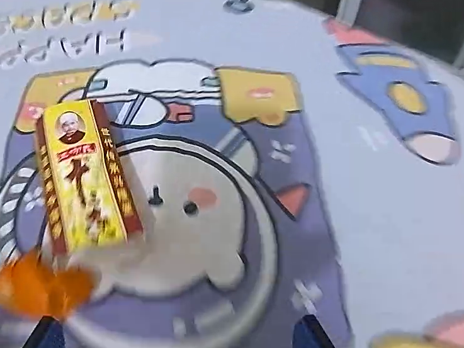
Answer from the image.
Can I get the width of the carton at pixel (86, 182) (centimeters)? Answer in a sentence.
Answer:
Edge to edge, the carton at pixel (86, 182) spans 5.4 cm.
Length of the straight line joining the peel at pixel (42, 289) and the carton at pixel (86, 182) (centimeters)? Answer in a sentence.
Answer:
From the peel at pixel (42, 289) to the carton at pixel (86, 182) it is 7.2 cm.
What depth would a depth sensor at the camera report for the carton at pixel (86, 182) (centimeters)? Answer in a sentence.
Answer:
From the lens, the carton at pixel (86, 182) is about 23.7 cm away.
